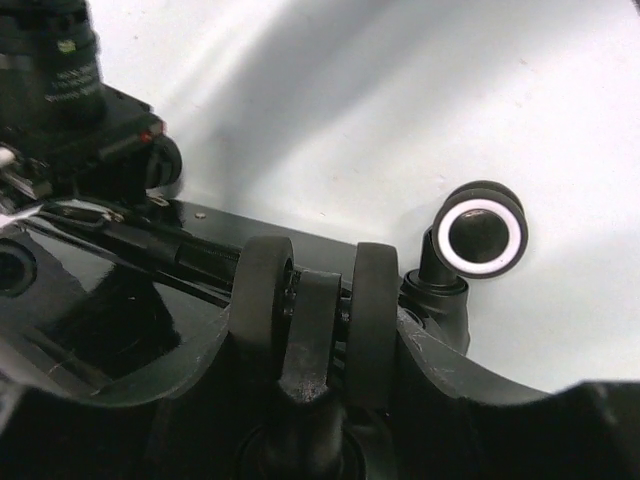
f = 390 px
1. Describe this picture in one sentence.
A close-up view from a robot's wrist or gripper shows dark mechanical parts in the foreground, with more black equipment and a round piece with a white ring against a pale surface.
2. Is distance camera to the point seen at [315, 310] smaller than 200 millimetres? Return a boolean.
true
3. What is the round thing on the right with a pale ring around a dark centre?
I can't be sure, but it looks like a black cylindrical knob or cap with a white ring on its face.
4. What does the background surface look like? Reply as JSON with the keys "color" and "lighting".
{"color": "white or pale grey", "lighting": "soft shadows across it"}
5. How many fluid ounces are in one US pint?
16 fluid ounces
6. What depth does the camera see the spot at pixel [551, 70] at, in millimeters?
225 millimetres
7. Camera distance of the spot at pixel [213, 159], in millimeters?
365 millimetres
